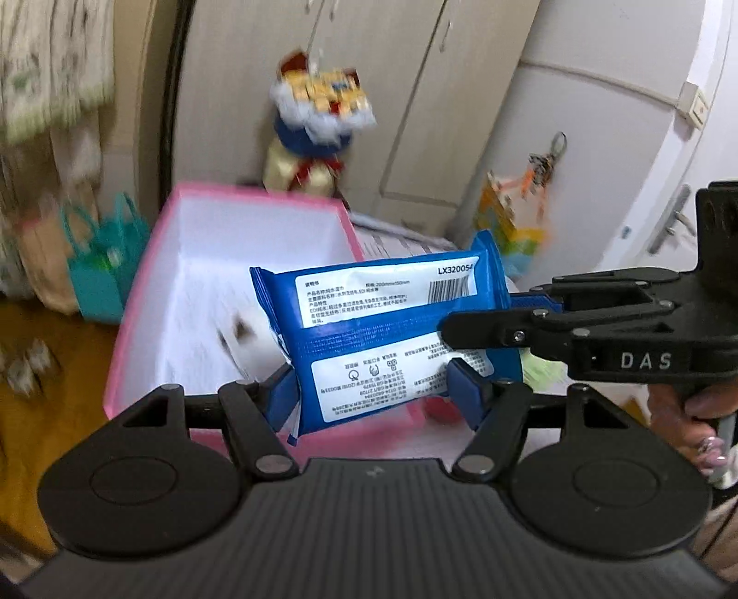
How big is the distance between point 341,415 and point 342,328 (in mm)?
38

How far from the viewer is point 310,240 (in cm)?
43.1

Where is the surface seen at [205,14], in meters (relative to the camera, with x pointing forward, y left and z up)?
(0.620, 0.449, 0.722)

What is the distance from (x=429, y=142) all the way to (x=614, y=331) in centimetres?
111.3

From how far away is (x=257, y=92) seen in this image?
0.83m

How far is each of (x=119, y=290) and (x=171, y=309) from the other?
1.943 feet

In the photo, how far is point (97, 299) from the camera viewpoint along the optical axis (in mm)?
727

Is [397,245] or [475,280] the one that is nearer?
[475,280]

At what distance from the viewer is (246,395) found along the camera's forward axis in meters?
0.10

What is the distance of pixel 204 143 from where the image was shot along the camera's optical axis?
870mm

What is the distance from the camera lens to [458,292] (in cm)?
16.5

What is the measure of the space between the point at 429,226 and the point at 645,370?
1.28 meters

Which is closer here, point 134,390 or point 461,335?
point 461,335

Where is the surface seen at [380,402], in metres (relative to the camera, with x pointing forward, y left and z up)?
(0.144, -0.003, -0.051)

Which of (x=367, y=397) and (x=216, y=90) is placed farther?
(x=216, y=90)

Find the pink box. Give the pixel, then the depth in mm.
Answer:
[139, 295], 218 mm

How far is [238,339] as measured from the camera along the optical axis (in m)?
0.28

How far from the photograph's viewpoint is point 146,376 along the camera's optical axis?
230 mm
